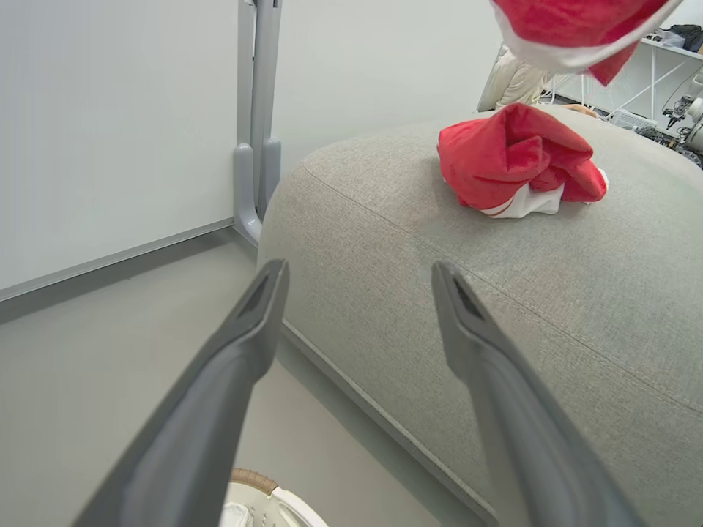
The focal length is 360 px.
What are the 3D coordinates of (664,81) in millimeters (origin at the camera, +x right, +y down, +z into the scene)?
(2070, -1202, 2241)

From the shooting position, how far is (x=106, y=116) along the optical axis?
1.533ft

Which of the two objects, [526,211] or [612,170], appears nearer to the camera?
[526,211]

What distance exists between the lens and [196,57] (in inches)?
20.13

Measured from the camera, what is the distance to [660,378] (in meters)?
0.270

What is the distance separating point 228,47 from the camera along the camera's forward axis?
54.0 centimetres

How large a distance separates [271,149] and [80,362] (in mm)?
481

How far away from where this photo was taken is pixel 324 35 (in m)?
0.656

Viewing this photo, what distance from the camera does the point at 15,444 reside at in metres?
0.412

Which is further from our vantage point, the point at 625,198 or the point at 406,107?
the point at 406,107

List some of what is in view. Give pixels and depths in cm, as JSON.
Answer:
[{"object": "metal post", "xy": [255, 124], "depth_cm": 66.1}]

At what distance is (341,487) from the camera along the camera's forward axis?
46.0 cm

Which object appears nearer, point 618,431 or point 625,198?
point 618,431

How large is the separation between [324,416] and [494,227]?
0.361m

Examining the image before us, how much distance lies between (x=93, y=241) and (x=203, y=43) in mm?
347

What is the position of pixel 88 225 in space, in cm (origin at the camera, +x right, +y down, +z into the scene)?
(-39.7, -5.8, 52.9)

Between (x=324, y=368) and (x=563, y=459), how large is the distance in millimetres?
452

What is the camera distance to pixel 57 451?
41.9cm
